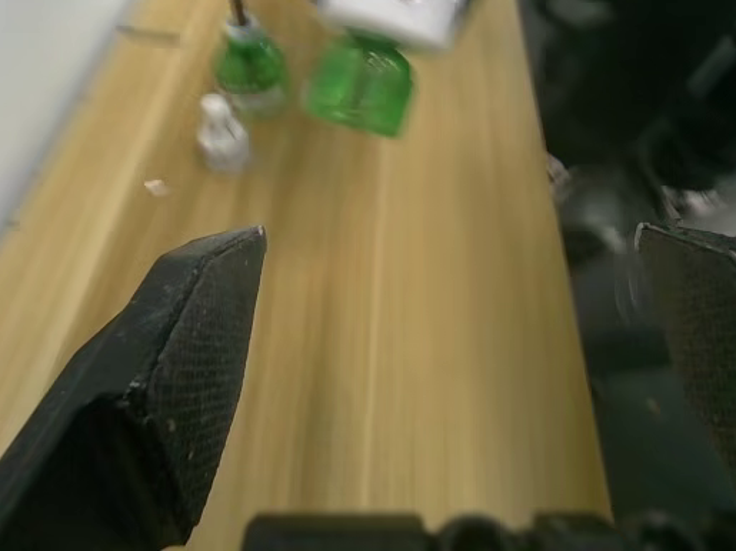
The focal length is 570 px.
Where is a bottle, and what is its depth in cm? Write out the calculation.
Pixel: (252, 73)
Edges: (216, 73), (269, 37)
Size in the image = √((269 − 216)² + (73 − 37)²) = 64 px
Actual size ≈ 3.8 cm
Distance from the camera = focal length × actual size ÷ size in the image = 570 × 3.8 ÷ 64 = 33.8 cm
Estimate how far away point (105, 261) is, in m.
0.28
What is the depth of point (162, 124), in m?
0.34
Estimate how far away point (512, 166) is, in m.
0.35
